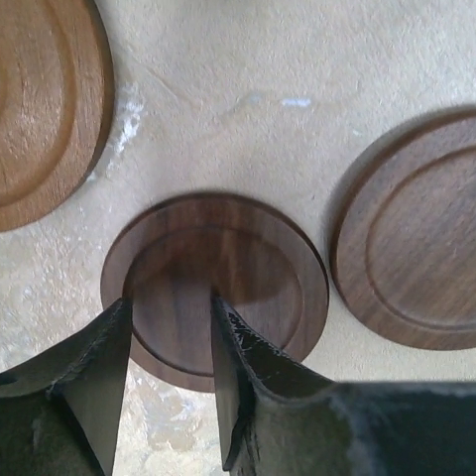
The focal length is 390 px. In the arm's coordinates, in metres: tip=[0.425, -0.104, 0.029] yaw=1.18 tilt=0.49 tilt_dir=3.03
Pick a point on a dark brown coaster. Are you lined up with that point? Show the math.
Dark brown coaster: pixel (417, 253)
Where the gripper would land: (173, 299)
Gap right in the picture ≈ 0.089 m
Gap up in the picture ≈ 0.024 m
Picture right, in the arm's axes = (cos(yaw), sin(yaw)) = (cos(1.18), sin(1.18)) = (0.381, 0.925)
Picture up, in the arm's axes = (-sin(yaw), cos(yaw)) = (-0.925, 0.381)
Move = gap right × picture right + gap up × picture up = 0.089 × (0.381, 0.925) + 0.024 × (-0.925, 0.381) = (0.012, 0.091) m
New position = tip + move = (0.425, -0.104) + (0.012, 0.091) = (0.437, -0.013) m
Length of the move = √(0.012² + 0.091²) = 0.092 m
Lined up (within 0.02 m)? 0.092 ≥ 0.02, so no
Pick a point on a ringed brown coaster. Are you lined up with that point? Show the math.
Ringed brown coaster: pixel (197, 245)
Where the gripper would land: (173, 299)
Gap right in the picture ≈ 0.010 m
Gap up in the picture ≈ 0.023 m
Picture right, in the arm's axes = (cos(yaw), sin(yaw)) = (cos(1.18), sin(1.18)) = (0.381, 0.925)
Picture up, in the arm's axes = (-sin(yaw), cos(yaw)) = (-0.925, 0.381)
Move = gap right × picture right + gap up × picture up = 0.010 × (0.381, 0.925) + 0.023 × (-0.925, 0.381) = (-0.017, 0.018) m
New position = tip + move = (0.425, -0.104) + (-0.017, 0.018) = (0.408, -0.086) m
Length of the move = √((-0.017)² + 0.018²) = 0.025 m
Lined up (within 0.02 m)? 0.025 ≥ 0.02, so no
